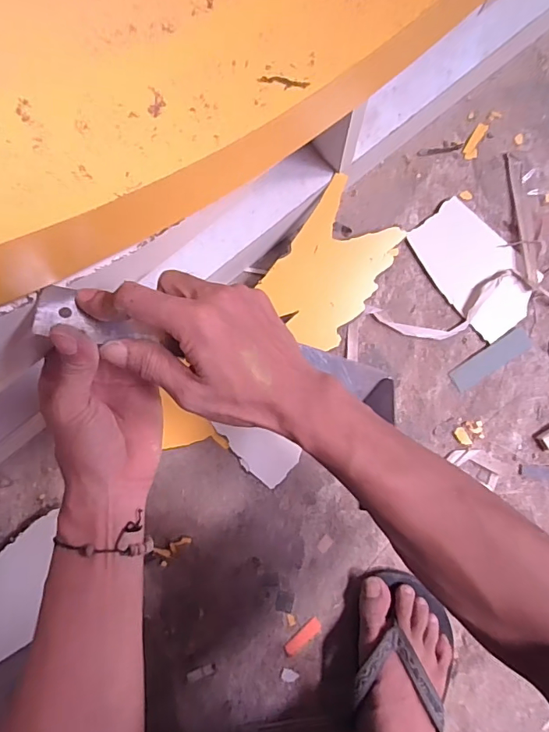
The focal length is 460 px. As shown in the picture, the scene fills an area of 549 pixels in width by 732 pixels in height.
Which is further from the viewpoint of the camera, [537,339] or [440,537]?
[537,339]

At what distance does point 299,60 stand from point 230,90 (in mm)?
50

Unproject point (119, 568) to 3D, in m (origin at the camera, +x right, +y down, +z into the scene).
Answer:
(-0.103, 0.135, 0.307)

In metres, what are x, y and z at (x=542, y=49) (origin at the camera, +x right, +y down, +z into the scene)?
(0.342, -0.403, 0.587)

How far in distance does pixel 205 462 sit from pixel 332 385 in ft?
0.99

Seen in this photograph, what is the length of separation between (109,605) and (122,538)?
0.04 meters

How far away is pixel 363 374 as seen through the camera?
0.41 meters

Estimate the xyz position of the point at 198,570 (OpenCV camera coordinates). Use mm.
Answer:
(-91, 245, 553)

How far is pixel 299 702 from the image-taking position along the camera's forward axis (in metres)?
0.54

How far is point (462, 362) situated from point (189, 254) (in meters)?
0.35

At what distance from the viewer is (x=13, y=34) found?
0.889 feet

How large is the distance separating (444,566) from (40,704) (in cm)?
25.8

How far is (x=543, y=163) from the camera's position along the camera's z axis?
585 mm

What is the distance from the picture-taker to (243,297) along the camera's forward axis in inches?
11.92

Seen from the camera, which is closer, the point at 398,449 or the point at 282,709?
the point at 398,449

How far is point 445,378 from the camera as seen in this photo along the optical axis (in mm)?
566

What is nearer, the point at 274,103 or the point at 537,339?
the point at 274,103

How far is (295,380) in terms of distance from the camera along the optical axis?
30.4 cm

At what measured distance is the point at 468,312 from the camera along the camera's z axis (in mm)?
566

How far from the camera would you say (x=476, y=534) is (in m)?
0.29

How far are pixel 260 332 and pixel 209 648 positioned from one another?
436 millimetres
